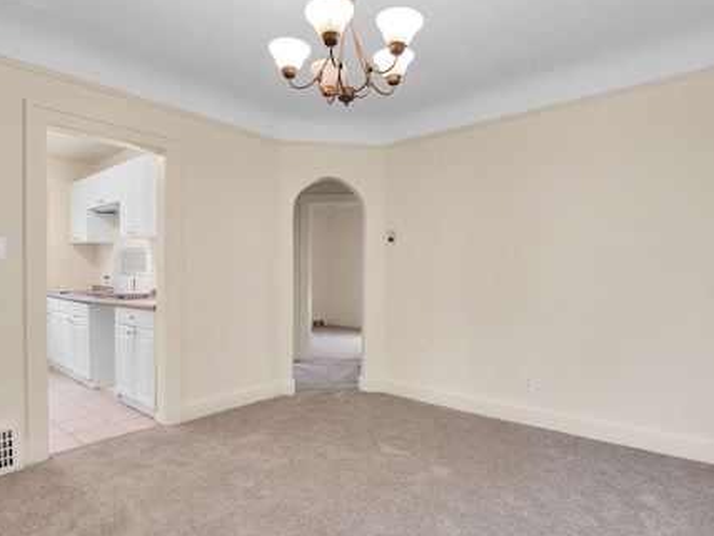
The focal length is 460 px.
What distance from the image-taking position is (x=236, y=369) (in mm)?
3698

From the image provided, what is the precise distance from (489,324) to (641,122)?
5.36ft

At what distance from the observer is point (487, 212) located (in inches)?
146

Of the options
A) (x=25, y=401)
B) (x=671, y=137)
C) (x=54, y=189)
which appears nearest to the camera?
(x=25, y=401)

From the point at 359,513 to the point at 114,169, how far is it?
417 cm

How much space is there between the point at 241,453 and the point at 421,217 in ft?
7.78

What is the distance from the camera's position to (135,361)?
351 centimetres

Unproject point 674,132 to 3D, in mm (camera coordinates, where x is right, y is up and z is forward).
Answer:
(1875, 801, 3007)

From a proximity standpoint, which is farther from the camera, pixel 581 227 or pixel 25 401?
pixel 581 227

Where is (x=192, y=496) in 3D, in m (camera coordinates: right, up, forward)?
(-0.82, -1.13, 2.19)

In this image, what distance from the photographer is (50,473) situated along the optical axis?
2.36 m

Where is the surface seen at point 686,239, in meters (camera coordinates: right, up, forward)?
(1.93, 0.16, 2.97)

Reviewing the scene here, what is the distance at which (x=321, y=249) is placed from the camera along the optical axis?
935 cm

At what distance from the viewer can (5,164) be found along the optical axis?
7.75ft

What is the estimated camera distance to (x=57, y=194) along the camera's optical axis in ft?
17.8

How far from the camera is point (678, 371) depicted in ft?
9.74

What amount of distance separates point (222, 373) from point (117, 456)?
1.06 metres

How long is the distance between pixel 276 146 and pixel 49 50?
184 centimetres

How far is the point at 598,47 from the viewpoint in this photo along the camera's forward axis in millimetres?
2990

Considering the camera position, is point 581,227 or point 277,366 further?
point 277,366

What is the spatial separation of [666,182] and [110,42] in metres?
3.42

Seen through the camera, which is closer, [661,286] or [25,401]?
[25,401]

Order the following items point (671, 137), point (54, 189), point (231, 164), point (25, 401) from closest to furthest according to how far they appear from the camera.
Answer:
1. point (25, 401)
2. point (671, 137)
3. point (231, 164)
4. point (54, 189)
